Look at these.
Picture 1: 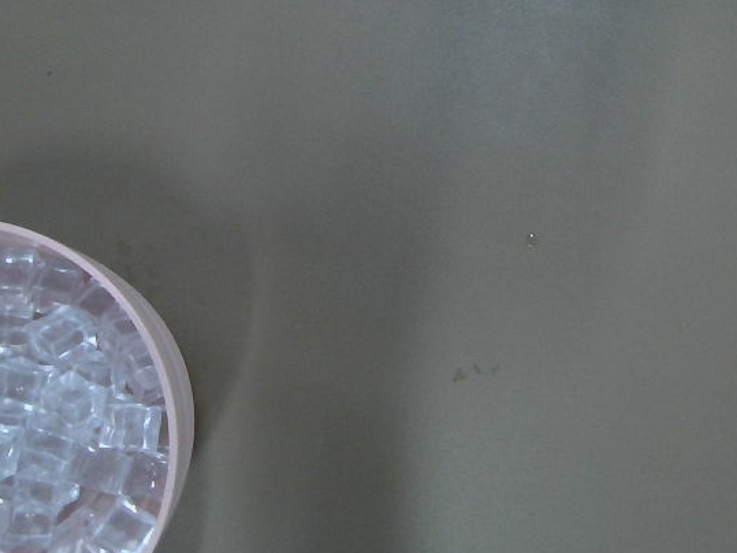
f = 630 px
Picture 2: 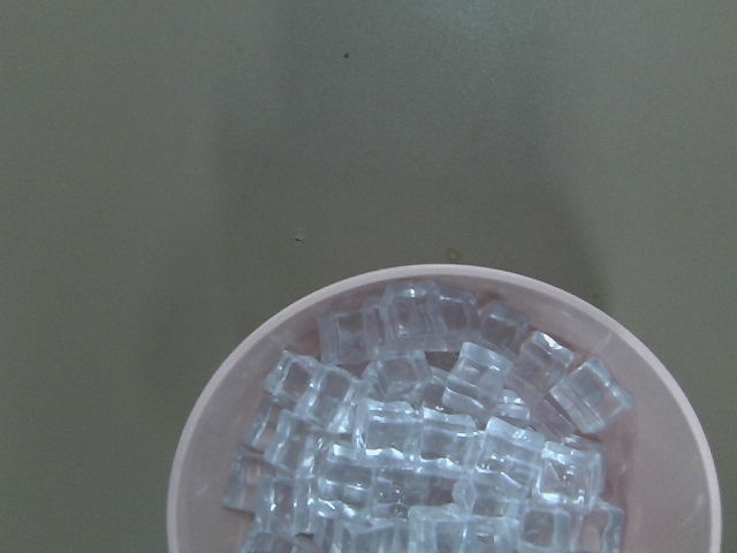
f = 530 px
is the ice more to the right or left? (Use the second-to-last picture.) left
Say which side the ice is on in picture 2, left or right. right
